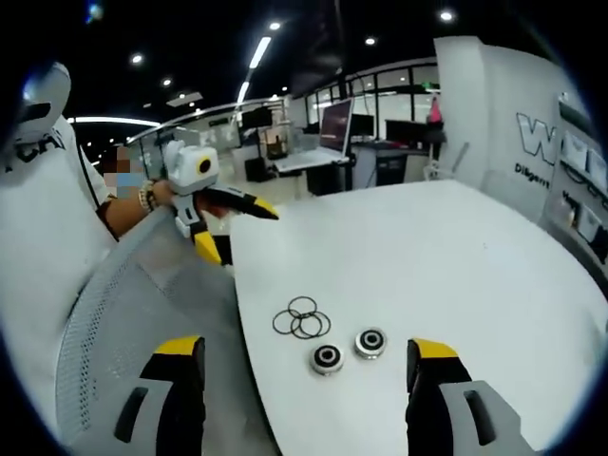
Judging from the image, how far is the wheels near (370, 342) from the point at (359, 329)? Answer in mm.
~39 millimeters
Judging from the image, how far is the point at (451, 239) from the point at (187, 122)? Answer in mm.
~5856 millimeters
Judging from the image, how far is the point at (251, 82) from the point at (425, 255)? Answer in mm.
~5123 millimeters
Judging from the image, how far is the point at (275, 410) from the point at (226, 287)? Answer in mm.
~233 millimeters
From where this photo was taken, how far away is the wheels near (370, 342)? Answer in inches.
~8.5 inches
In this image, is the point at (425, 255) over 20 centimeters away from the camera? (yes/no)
yes
